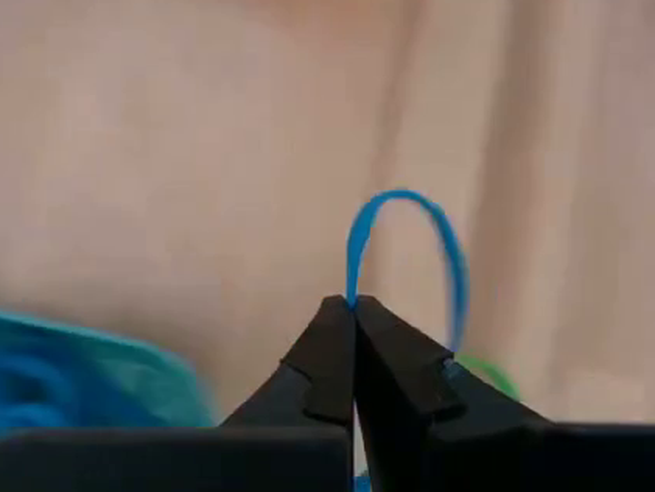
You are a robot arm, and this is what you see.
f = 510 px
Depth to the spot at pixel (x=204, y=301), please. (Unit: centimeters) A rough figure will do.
20
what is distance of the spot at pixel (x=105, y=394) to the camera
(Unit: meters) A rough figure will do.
0.18
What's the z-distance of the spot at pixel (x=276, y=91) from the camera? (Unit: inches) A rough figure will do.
8
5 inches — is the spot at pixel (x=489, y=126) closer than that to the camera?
No.
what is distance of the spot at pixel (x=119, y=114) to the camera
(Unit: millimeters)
203
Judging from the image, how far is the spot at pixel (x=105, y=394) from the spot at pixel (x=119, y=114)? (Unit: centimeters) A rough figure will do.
11
